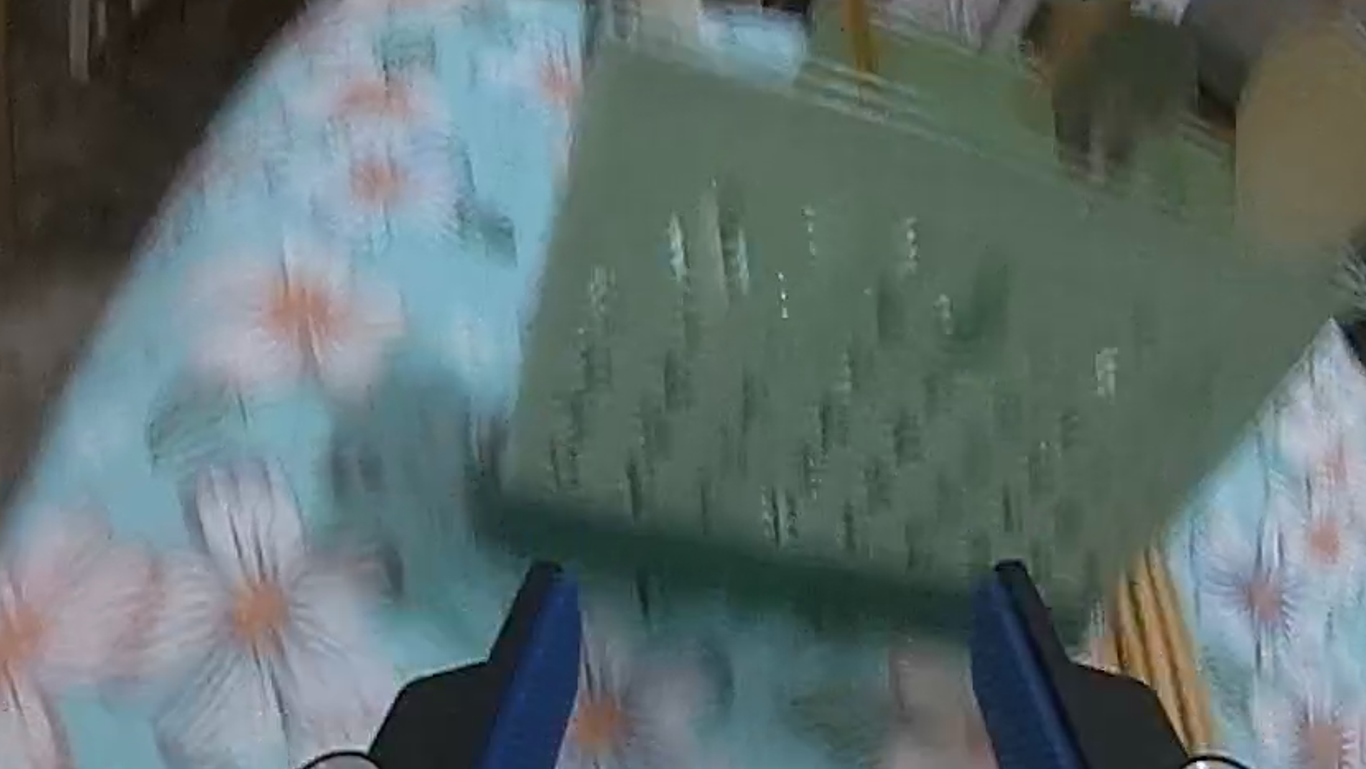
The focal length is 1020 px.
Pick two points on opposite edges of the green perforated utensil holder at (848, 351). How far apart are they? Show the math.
Real span ≈ 14.8 cm
Edges: (883, 613), (989, 62)
Span in the image = √((989 - 883)² + (613 - 62)²) = 561 px
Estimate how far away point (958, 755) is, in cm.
24.2
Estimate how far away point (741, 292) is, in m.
0.21
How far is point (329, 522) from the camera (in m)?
0.22
